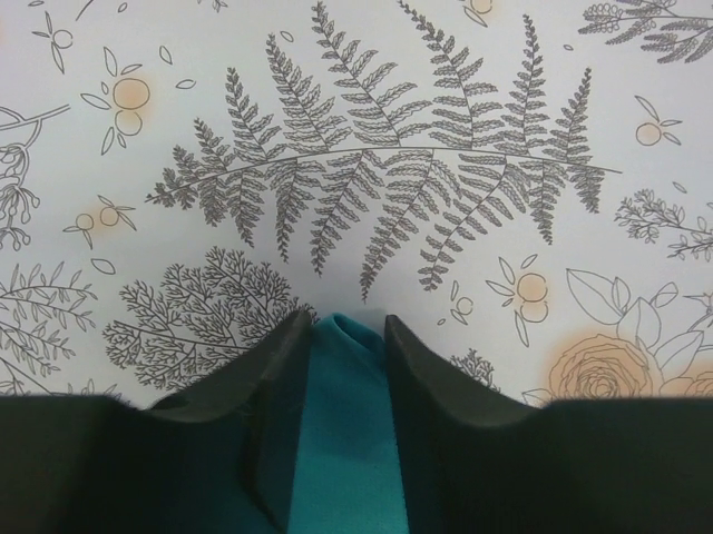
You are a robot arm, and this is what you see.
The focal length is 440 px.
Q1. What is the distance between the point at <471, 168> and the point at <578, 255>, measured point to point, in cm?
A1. Just about 4.8 cm.

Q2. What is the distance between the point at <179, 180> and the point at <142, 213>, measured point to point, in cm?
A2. Just about 1.8 cm.

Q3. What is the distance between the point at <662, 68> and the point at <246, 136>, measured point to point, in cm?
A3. Just about 14.5 cm.

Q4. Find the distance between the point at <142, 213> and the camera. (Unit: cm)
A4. That's 15.2 cm.

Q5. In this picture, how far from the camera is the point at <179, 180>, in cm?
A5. Its depth is about 15.2 cm.

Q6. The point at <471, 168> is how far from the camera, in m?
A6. I'd estimate 0.150 m.

